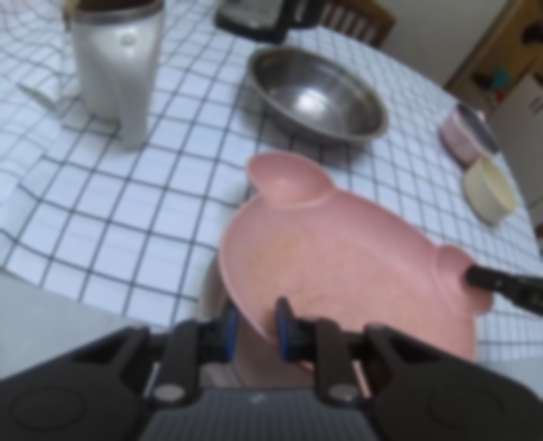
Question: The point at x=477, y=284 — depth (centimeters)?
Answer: 20.5 cm

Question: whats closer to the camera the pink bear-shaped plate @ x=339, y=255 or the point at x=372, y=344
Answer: The point at x=372, y=344

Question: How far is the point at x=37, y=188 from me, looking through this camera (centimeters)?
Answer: 21.3 cm

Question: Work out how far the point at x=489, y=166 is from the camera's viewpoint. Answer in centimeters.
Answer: 42.9 cm

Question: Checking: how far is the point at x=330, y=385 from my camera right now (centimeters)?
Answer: 6.1 cm

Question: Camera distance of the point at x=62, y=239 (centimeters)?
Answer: 20.5 cm

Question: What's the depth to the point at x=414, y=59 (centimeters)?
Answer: 117.3 cm

